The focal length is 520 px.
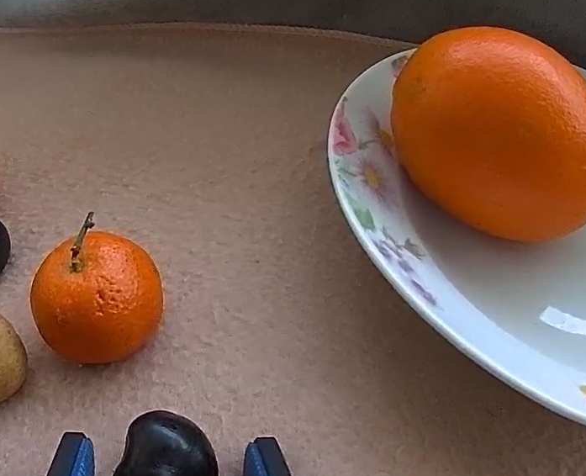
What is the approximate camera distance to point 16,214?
0.178m

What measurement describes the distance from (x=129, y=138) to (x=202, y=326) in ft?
0.334

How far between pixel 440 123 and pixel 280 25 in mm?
134

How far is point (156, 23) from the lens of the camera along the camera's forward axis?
0.852 feet

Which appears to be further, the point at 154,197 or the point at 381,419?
the point at 154,197

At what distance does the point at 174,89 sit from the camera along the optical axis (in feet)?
0.763

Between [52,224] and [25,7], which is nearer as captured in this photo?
[52,224]

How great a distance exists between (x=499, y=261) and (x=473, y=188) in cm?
2.9

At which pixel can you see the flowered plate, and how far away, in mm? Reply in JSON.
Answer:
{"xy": [581, 369], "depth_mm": 124}

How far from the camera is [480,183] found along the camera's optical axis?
0.472ft

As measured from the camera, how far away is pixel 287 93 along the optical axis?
0.743ft

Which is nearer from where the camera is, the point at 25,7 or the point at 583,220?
the point at 583,220

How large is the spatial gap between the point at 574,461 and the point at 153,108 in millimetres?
211

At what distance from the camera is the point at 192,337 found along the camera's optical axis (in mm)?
144

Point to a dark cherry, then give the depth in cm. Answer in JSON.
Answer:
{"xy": [165, 474], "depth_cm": 10.1}

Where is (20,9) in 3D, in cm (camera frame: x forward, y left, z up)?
(26.8, 15.7, 15.0)

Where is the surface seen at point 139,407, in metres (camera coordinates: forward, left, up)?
(0.128, 0.040, -0.045)

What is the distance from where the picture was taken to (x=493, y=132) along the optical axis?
0.137 m

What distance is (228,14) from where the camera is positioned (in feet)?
0.807
